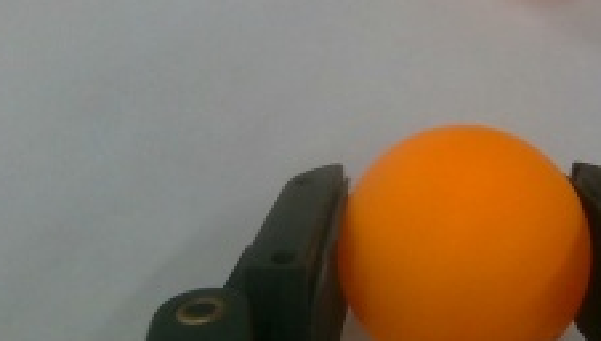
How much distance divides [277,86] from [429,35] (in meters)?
0.045

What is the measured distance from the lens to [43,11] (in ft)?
0.537

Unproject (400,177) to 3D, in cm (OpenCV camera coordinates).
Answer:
(1.3, 0.1, 7.4)

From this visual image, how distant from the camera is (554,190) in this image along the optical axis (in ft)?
0.238

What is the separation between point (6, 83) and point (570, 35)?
0.483ft

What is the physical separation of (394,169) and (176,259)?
0.207 ft

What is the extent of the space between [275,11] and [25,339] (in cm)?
9.8

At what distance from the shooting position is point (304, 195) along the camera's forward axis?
0.091 metres

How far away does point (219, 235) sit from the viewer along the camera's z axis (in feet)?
0.417

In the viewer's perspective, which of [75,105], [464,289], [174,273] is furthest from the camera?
[75,105]

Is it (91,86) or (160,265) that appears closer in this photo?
(160,265)

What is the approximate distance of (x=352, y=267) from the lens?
0.261ft

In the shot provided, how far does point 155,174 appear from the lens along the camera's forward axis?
13.6 centimetres

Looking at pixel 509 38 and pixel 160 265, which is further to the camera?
pixel 509 38

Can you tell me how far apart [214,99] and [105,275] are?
0.158ft

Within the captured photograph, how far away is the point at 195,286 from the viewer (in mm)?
121

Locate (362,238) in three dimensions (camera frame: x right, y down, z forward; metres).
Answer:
(0.009, 0.009, 0.077)

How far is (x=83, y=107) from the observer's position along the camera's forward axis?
0.480ft

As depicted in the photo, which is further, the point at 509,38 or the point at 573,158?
the point at 509,38

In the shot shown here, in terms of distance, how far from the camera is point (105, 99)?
5.81 inches

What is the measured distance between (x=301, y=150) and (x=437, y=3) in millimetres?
64

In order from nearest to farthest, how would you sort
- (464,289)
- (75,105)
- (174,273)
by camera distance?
(464,289) < (174,273) < (75,105)

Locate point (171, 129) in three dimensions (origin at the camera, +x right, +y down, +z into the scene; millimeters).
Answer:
(-29, -10, 142)
